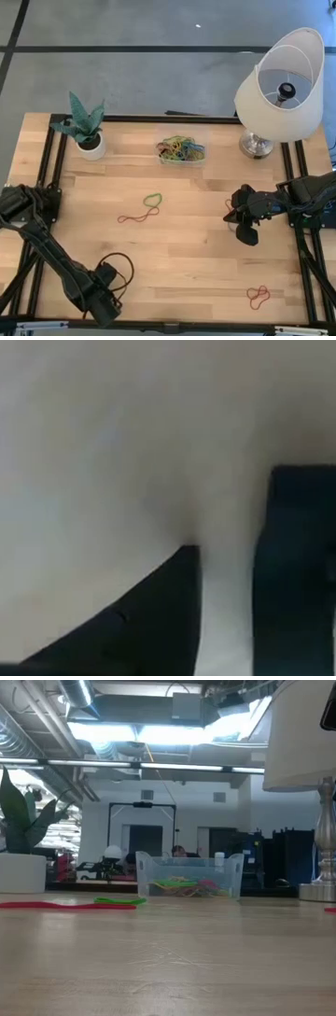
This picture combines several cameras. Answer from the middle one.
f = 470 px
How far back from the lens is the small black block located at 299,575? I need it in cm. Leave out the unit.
10.2
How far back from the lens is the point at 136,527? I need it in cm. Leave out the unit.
10.6
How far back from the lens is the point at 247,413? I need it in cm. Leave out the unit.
9.0
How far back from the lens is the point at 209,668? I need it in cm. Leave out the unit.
12.4
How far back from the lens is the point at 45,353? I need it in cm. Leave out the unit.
8.9
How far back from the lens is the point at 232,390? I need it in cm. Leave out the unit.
8.8
